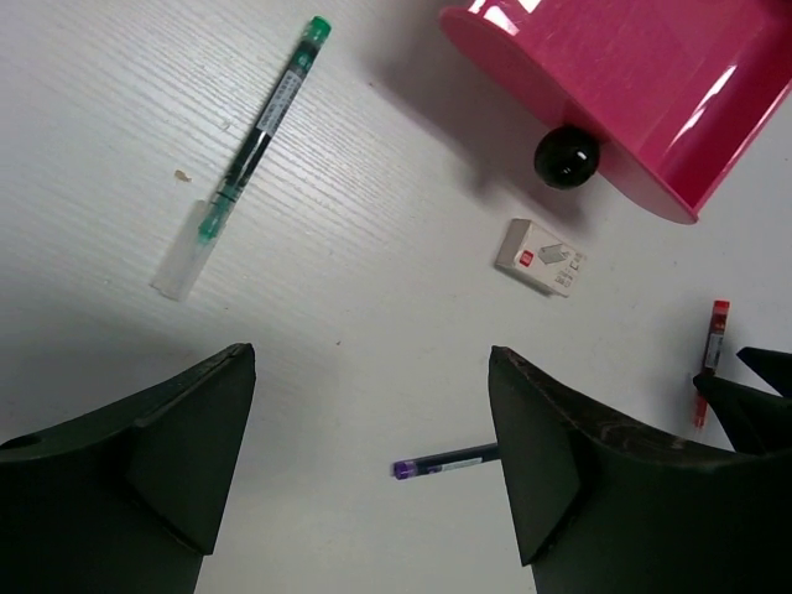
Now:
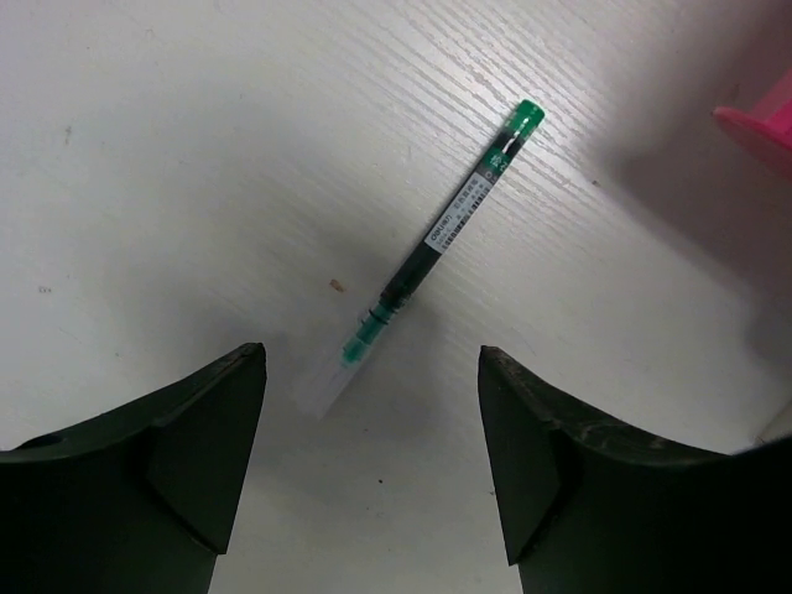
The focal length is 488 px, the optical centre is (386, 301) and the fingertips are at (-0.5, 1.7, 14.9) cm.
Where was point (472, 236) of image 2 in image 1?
[291, 125]
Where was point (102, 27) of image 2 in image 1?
out of view
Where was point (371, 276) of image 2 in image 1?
[214, 163]
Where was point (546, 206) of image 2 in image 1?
[341, 101]
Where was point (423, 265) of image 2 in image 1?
[259, 146]
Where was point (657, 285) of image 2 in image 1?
[421, 158]
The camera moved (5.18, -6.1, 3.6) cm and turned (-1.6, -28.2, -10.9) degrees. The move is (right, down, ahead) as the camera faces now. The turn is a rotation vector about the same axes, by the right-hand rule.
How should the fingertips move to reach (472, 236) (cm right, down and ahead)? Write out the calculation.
Same point in image 1: (291, 125)
Lens distortion: small
Without the rotation = (291, 125) rotated by (1.6, 28.2, 10.9) degrees = (575, 109)
Parallax in y = 109 - 236 = -127 px
Pixels from centre = 109 - 301 = -192 px
Depth = (focal length * move down - pixels from centre * move ahead) / parallax = (488 * (-6.1) - (-192) * 3.6) / (-127) = (-2976.8 - (-691.2)) / (-127) = -2285.6 / (-127) = 18.0 cm
Right of the camera = (x - centre x) * depth / focal length = (472 - 386) * 18.0 / 488 = 3.2 cm
Down from the camera = (y - centre y) * depth / focal length = (236 - 301) * 18.0 / 488 = -2.4 cm
Offset = (right, down, depth) - fingertips = (3.2, -2.4, 18.0) - (-0.5, 1.7, 14.9) = (3.7, -4.1, 3.1) cm
Between the fingers? no
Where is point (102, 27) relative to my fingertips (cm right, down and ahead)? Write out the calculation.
Same point in image 1: out of view, so can't triangulate
Depth by eye ~ 16.8 cm
Right of the camera ~ -10.0 cm
Down from the camera ~ -9.6 cm
Offset = (right, down, depth) - fingertips = (-10.0, -9.6, 16.8) - (-0.5, 1.7, 14.9) = (-9.5, -11.3, 1.9) cm
Between the fingers? no
